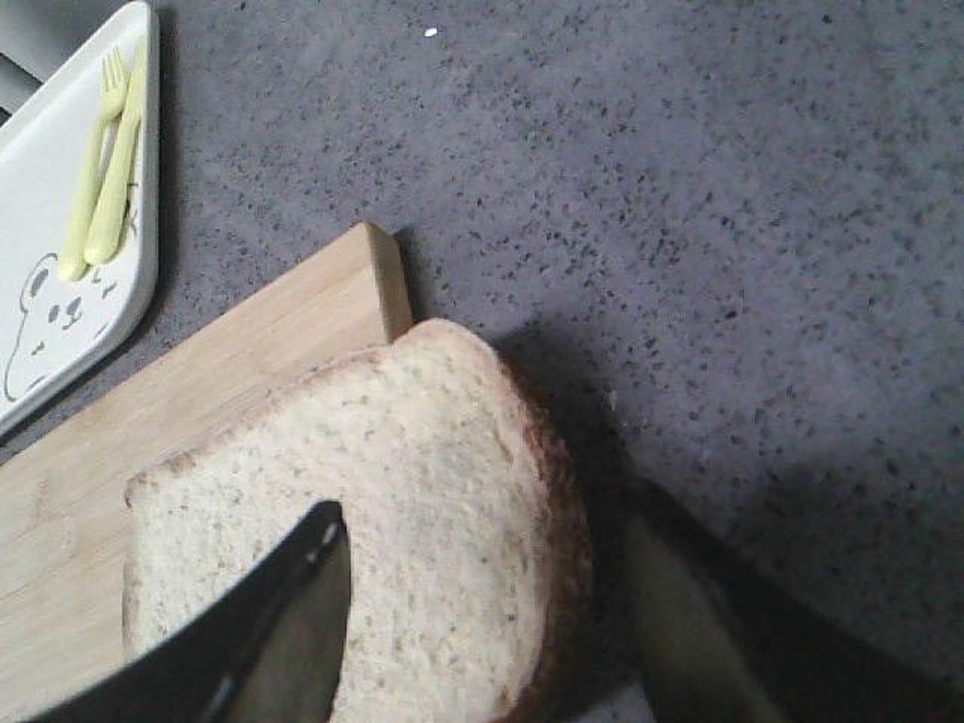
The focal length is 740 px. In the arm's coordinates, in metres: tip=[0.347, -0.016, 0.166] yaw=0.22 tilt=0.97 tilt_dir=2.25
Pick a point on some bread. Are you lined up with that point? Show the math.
Bread: pixel (408, 511)
Going straight down, the gripper lands at: (659, 599)
Error right in the picture ≈ -0.044 m
Error up in the picture ≈ 0.019 m
Picture right, in the arm's axes = (cos(yaw), sin(yaw)) = (cos(0.22), sin(0.22)) = (0.976, 0.218)
Picture up, in the arm's axes = (-sin(yaw), cos(yaw)) = (-0.218, 0.976)
Move = error right × picture right + error up × picture up = -0.044 × (0.976, 0.218) + 0.019 × (-0.218, 0.976) = (-0.047, 0.009) m
Target = tip + move = (0.347, -0.016) + (-0.047, 0.009) = (0.300, -0.007) m
Length of the move = √((-0.047)² + 0.009²) = 0.048 m
Lined up (within 0.02 m)? 0.048 ≥ 0.02, so no
